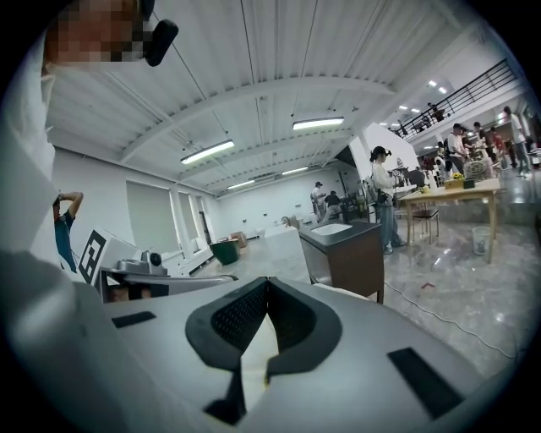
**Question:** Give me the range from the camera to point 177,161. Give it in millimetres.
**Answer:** about 2764 mm

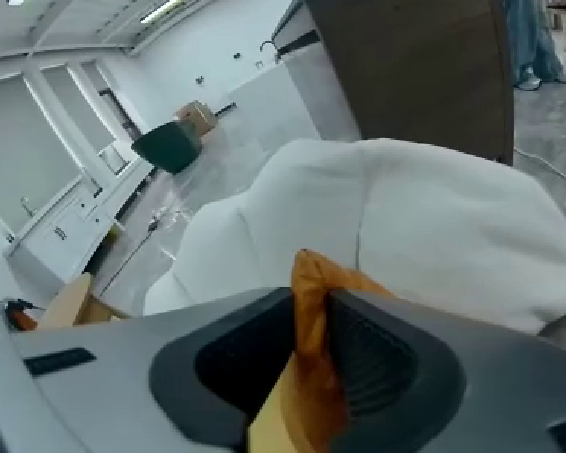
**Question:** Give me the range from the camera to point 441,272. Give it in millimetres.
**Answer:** about 179 mm

